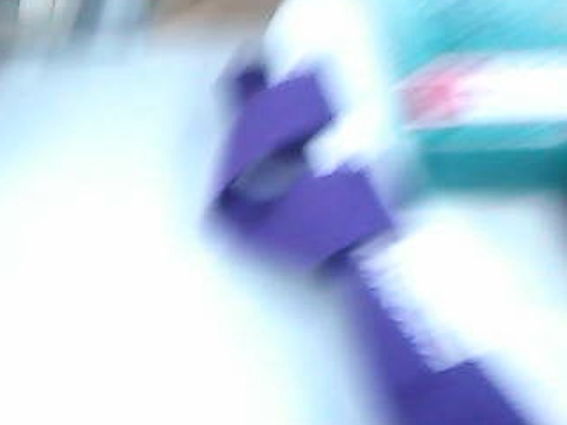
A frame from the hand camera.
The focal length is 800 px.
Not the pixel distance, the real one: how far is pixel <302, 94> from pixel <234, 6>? 16.6 centimeters
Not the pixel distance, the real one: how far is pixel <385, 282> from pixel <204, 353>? 8.7 centimeters
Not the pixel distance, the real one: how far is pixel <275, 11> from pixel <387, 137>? 18.2 centimeters
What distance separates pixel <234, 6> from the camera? 47.1 centimeters
